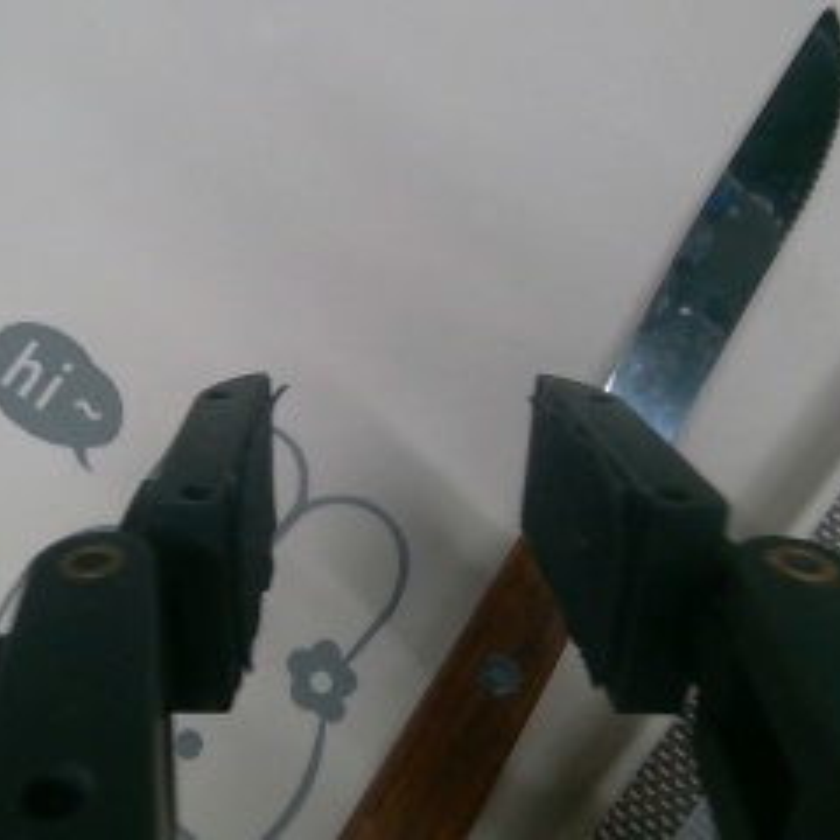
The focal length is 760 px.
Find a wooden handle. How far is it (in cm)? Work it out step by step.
Position in the image: (428, 792)
Endpoints: (429, 686), (516, 738)
Apparent span = sqrt((516 - 429)^2 + (738 - 686)^2) = 101 px
Physical span ≈ 1.4 cm
Depth = focal length * physical span / apparent span = 760 * 1.4 / 101 = 10.5 cm
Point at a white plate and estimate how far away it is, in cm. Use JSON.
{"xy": [355, 197], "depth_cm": 14.7}
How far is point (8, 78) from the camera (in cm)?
16.2
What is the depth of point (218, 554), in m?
0.074
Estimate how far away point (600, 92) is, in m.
0.148
